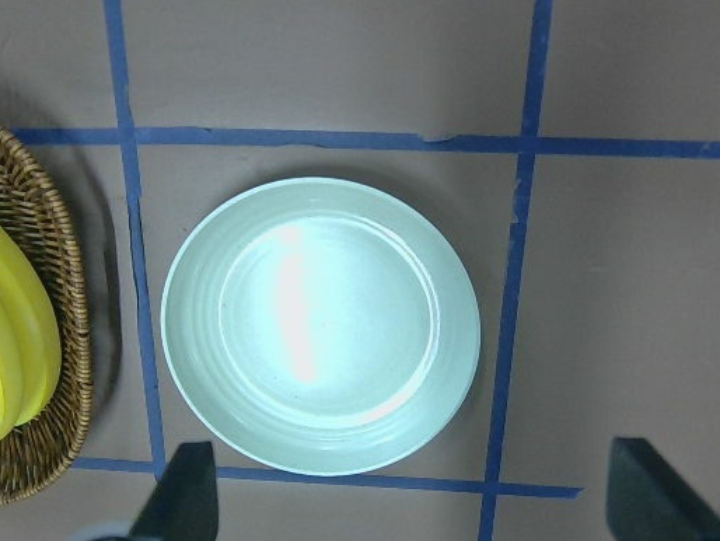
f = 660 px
Is pixel (345, 37) nearer to the camera than pixel (293, 524), or the other way round?
pixel (345, 37)
Depth of pixel (72, 201) from the viewer? Round it.
41cm
Which one is deeper in the image, pixel (262, 104) or pixel (516, 498)?
pixel (516, 498)
Find the distance between pixel (366, 180) and the camera. Round it.
39cm
Give the 3D distance separating pixel (366, 180) and pixel (345, 37). Round it.
8cm
Camera distance of pixel (140, 132)? Round it.
40cm
